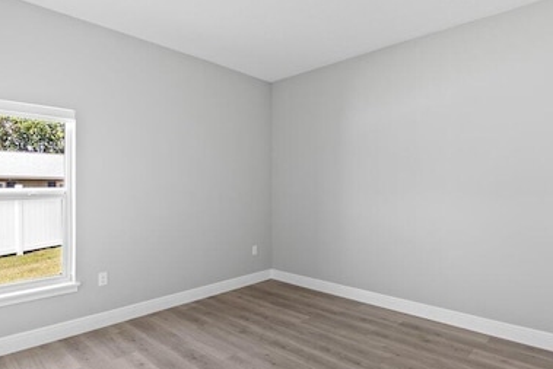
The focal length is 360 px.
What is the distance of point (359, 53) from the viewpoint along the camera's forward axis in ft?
13.1

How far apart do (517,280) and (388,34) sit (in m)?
2.41

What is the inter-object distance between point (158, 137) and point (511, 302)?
136 inches

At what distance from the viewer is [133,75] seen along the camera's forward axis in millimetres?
3421

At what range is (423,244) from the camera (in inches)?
140

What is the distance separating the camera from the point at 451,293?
3.34 meters

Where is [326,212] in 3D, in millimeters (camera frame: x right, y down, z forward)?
(578, 330, 4340)

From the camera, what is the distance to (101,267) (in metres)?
3.19

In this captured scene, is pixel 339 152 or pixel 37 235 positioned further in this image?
pixel 339 152

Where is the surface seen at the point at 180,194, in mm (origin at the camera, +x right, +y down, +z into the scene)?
(-1027, 109, 3828)

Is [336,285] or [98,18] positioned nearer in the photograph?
[98,18]

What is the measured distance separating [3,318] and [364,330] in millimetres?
2863

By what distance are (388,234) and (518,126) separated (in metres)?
1.48

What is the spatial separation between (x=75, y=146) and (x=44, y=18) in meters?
1.03

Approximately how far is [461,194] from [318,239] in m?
1.69

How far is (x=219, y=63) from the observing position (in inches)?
166

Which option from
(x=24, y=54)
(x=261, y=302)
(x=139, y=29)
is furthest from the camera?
(x=261, y=302)

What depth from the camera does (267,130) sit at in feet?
16.1

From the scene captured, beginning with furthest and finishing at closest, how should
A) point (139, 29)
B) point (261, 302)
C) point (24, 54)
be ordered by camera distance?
point (261, 302), point (139, 29), point (24, 54)

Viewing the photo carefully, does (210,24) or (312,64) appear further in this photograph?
(312,64)

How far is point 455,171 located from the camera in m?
3.34

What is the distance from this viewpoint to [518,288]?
9.81ft

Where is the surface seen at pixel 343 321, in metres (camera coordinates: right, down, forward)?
(0.62, 1.28, 3.40)
